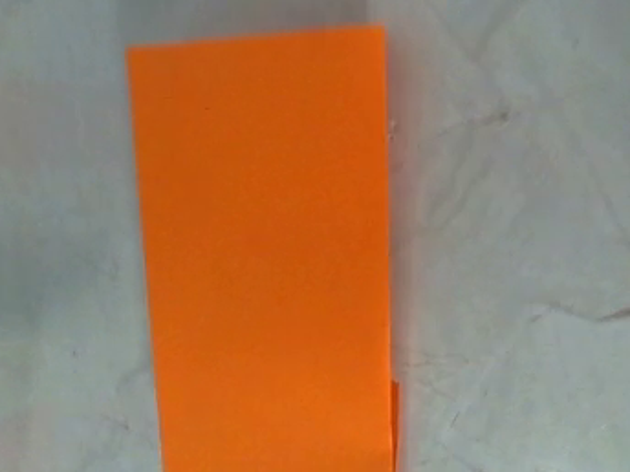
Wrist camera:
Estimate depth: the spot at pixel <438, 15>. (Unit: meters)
Its depth is about 0.182 m.

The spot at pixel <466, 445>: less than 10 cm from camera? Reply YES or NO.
NO.

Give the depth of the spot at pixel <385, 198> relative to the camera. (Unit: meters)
Depth: 0.190 m.

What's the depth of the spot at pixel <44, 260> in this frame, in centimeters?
The camera is 37.9 cm from the spot at pixel <44, 260>.

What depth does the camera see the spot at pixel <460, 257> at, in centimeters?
That's 18.3 cm.

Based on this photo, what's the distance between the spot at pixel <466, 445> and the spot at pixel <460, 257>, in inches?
Around 2.0 in, point to point.

